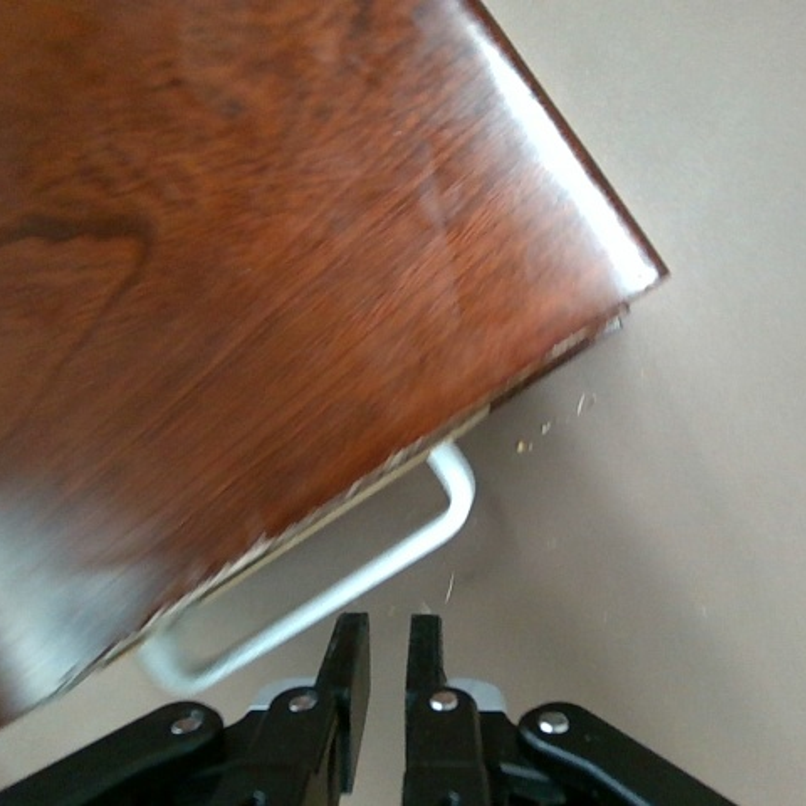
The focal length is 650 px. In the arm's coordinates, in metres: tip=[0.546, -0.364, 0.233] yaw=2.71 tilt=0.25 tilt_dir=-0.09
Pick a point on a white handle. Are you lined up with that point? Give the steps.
White handle: at (450, 469)
Spot straight below the gripper: (452, 533)
Gap right in the image ≈ 0.001 m
Gap up in the image ≈ 0.027 m
Image right, in the arm's axes = (cos(yaw), sin(yaw)) = (cos(2.71), sin(2.71)) = (-0.908, 0.418)
Image up, in the arm's axes = (-sin(yaw), cos(yaw)) = (-0.418, -0.908)
Move = gap right · image right + gap up · image up = 0.001 · (-0.908, 0.418) + 0.027 · (-0.418, -0.908) = (-0.012, -0.024) m
New position = tip + move = (0.546, -0.364) + (-0.012, -0.024) = (0.534, -0.388) m
Distance to move = √((-0.012)² + (-0.024)²) = 0.027 m
Lined up (within 0.02 m)? 0.027 ≥ 0.02, so no
